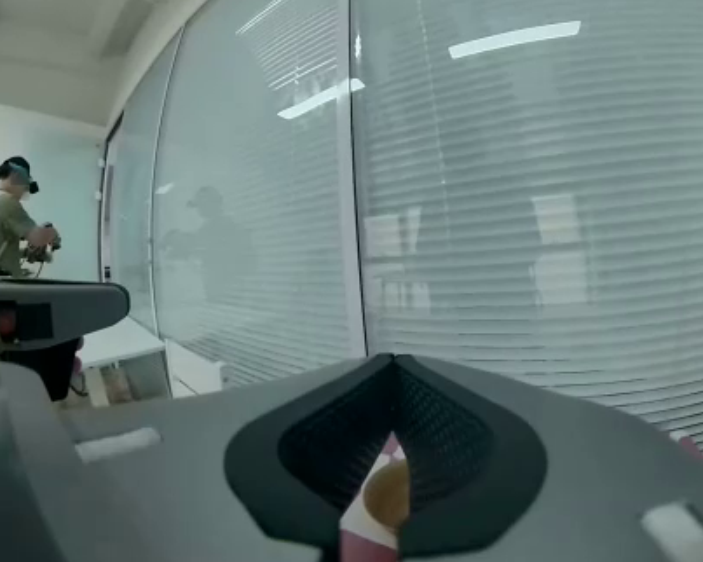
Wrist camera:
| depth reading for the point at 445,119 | 34.9 cm |
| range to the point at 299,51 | 48.8 cm |
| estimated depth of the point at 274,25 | 52.8 cm |
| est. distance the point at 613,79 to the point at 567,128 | 11.6 cm |
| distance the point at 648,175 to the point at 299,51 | 73.8 cm |
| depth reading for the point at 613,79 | 19.1 cm |
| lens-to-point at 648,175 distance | 20.0 cm |
